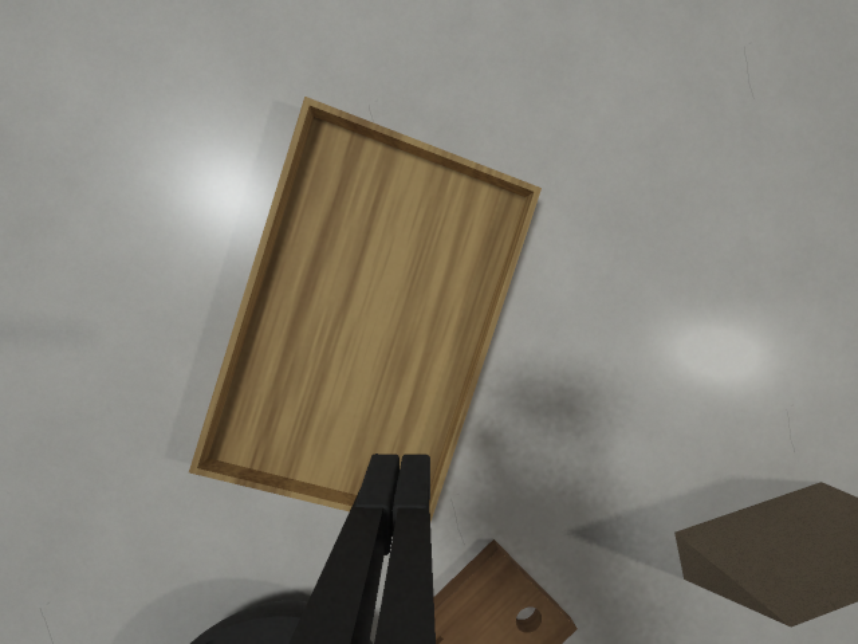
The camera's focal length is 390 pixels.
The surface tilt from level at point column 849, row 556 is 90°.
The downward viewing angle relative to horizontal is 82°.
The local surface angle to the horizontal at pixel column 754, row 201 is 0°.
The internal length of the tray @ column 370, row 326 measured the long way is 8 inches.
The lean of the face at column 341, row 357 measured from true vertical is 90°.
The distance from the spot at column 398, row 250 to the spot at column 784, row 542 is 12 inches.
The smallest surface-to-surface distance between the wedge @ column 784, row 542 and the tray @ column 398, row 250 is 7 inches.
